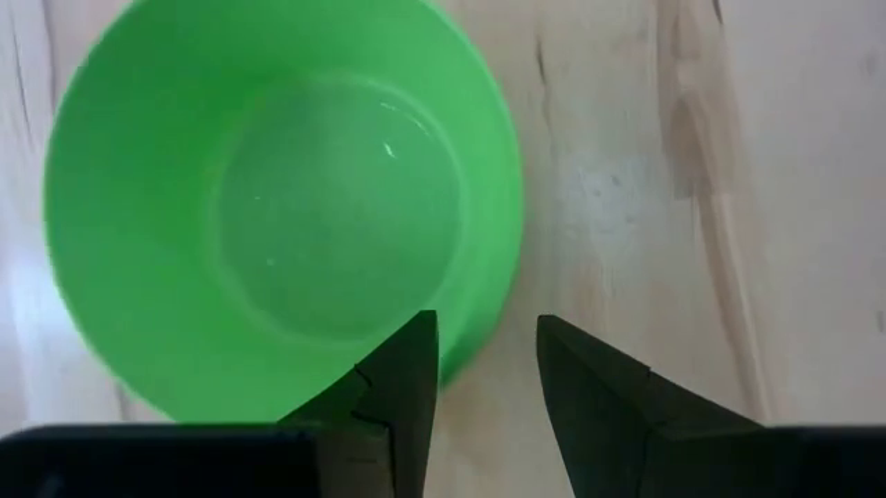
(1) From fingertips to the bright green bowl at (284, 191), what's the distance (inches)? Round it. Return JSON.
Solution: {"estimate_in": 3}
